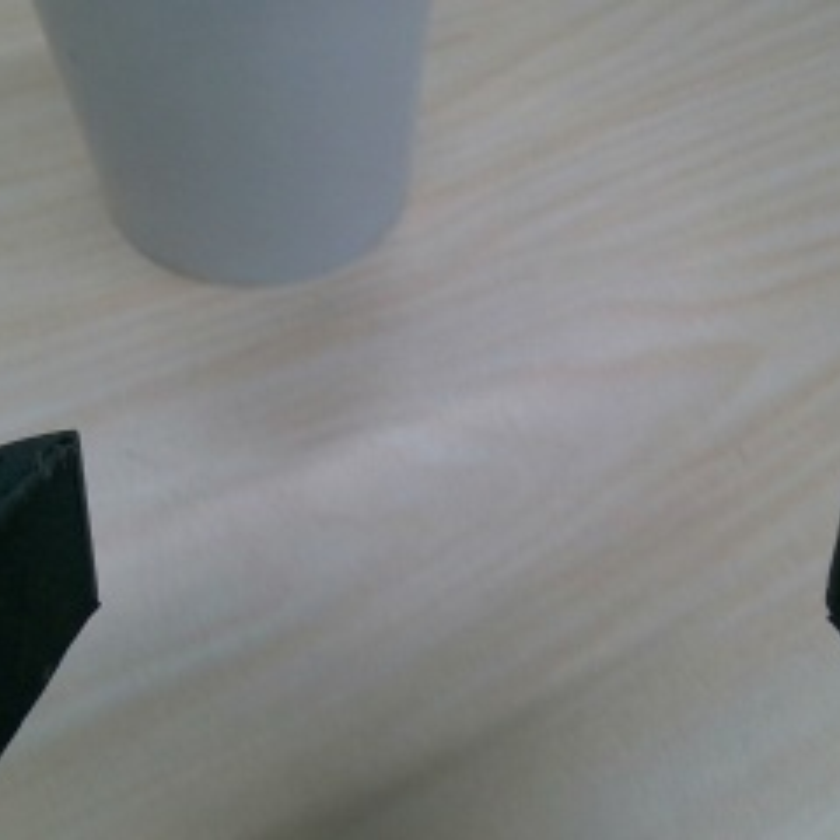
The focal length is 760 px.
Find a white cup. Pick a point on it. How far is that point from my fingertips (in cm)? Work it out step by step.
Where the fingertips would meet: at (457, 470), depth ≈ 11.4 cm
White cup: at (246, 96), depth ≈ 14.4 cm
Ahead = object depth - fingertip depth = 14.4 - 11.4 = 3.0 cm
Right of the fingertips ≈ -3.7 cm
Down from the fingertips ≈ -6.9 cm
Total distance = √(ahead² + right² + down²) = √(3.0² + (-3.7)² + (-6.9)²) = 8.4 cm
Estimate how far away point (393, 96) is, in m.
0.165
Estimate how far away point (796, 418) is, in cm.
17.9
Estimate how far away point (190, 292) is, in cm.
18.7
